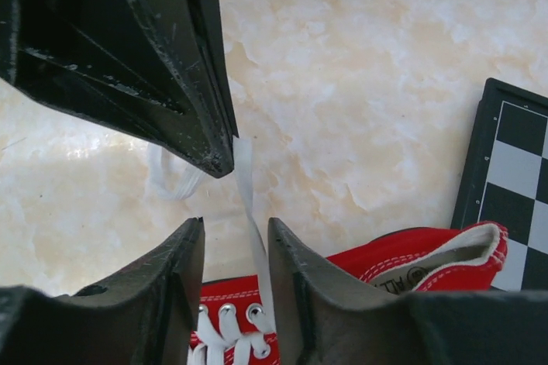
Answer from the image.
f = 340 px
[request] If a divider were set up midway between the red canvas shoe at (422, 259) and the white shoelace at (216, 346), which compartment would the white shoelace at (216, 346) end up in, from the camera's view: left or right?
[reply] Left
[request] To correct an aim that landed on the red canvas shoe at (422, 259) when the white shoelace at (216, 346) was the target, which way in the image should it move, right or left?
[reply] Left
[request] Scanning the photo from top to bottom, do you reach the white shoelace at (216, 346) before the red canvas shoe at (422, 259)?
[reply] No
